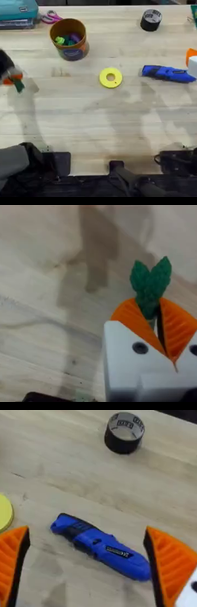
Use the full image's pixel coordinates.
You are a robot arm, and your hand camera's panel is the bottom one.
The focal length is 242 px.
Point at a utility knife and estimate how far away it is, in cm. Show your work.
Position in the image: (100, 547)
Edge pixels: (96, 559), (110, 534)
Apparent span = sqrt((110 - 96)^2 + (559 - 534)^2) = 29 px
True span ≈ 5.2 cm
Distance = focal length * true span / apparent span = 242 * 5.2 / 29 = 43.4 cm
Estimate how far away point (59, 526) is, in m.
0.45
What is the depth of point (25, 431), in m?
0.56
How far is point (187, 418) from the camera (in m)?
1.91
